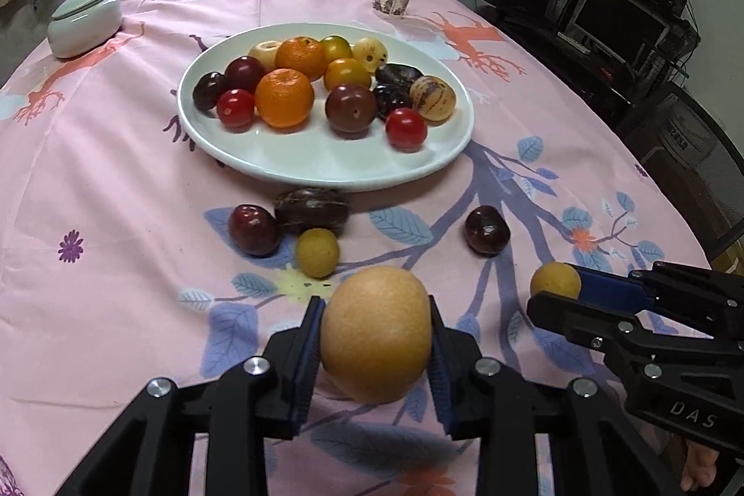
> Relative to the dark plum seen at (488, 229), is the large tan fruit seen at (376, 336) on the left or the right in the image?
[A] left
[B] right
A
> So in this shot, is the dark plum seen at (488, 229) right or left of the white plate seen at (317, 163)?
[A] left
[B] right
B
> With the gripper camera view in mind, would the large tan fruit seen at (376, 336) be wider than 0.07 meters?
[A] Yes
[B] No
B
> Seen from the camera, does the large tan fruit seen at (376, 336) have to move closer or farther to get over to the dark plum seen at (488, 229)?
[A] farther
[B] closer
A
